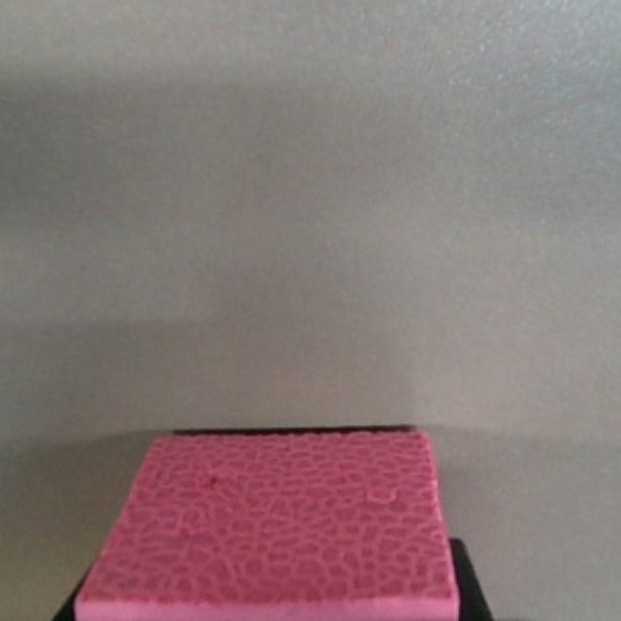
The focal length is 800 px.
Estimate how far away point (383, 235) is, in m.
0.164
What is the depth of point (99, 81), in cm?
15.7
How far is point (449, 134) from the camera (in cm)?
15.9
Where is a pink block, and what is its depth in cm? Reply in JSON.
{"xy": [270, 601], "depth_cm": 11.0}
